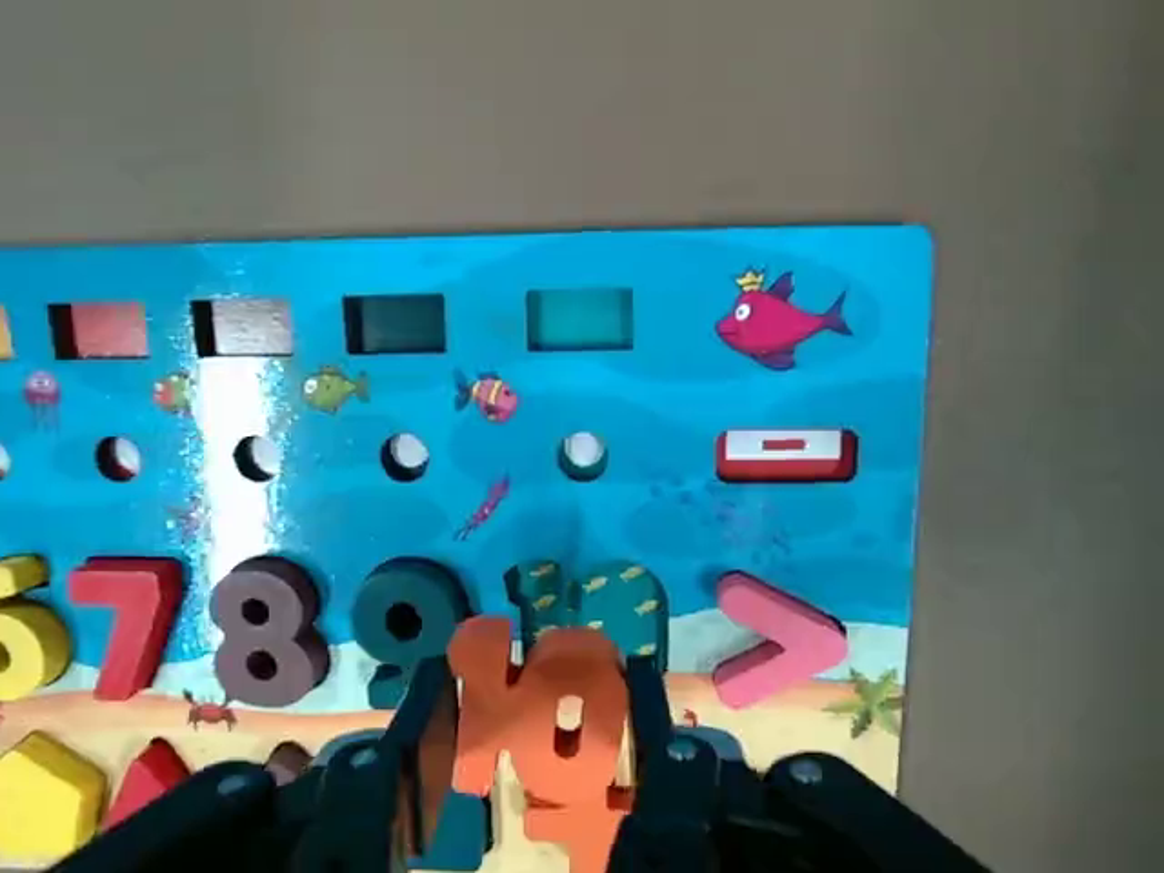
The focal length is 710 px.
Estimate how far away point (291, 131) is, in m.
0.168
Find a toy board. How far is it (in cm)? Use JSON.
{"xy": [288, 459], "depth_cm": 18.0}
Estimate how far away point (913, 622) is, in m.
0.179
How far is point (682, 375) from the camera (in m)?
0.169
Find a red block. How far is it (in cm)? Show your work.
Pixel: (139, 586)
Endpoints: (125, 559), (125, 699)
Apparent size = 699 − 559 = 140 px
Actual size ≈ 3.9 cm
Distance from the camera = focal length × actual size / apparent size = 710 × 3.9 / 140 = 19.8 cm
